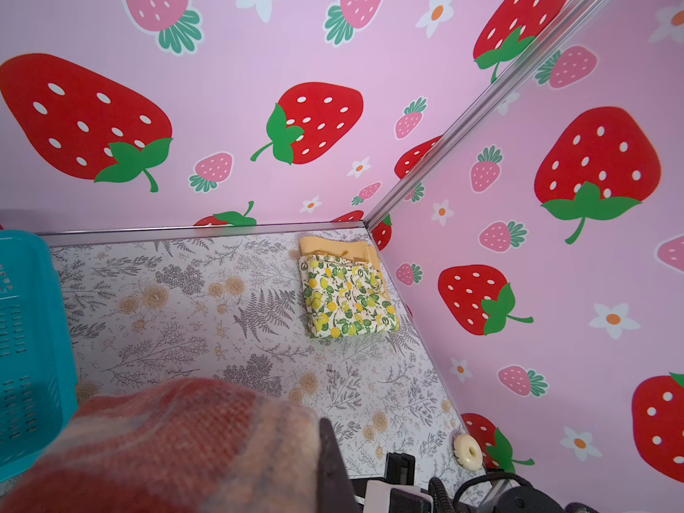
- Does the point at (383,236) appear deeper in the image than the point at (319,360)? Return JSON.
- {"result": true}
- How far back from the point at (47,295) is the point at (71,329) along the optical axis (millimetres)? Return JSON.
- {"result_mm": 75}
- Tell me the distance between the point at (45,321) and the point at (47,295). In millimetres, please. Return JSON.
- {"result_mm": 33}
